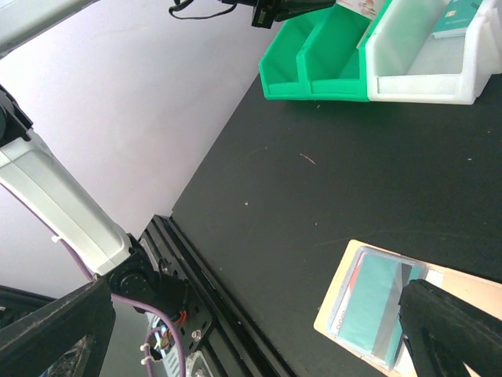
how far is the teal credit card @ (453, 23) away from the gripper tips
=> 438 mm
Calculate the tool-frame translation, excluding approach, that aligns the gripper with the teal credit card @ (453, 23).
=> 241 mm to the right, 92 mm up
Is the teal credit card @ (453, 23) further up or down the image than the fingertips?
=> up
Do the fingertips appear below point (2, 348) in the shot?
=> no
